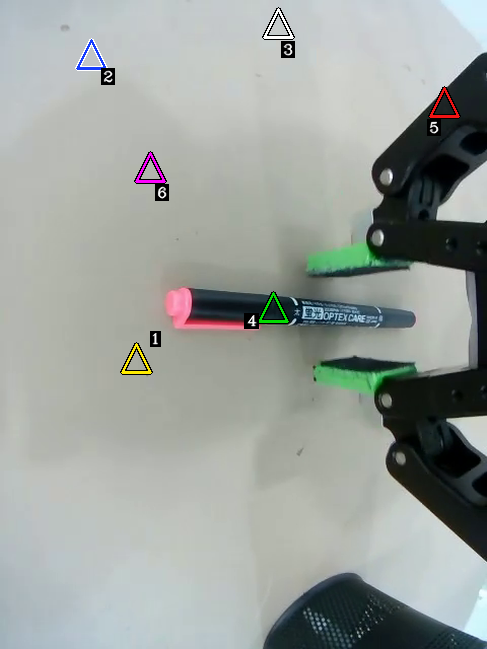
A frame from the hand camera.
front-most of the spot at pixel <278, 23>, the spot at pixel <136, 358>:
the spot at pixel <136, 358>
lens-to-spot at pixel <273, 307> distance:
13.0 cm
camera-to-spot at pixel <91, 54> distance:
9.6 cm
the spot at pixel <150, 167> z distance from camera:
11.2 cm
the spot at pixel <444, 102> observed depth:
7.0 cm
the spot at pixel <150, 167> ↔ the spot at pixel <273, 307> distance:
6.5 cm
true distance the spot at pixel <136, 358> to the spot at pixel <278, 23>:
17.1 cm
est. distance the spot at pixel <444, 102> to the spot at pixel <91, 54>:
11.5 cm
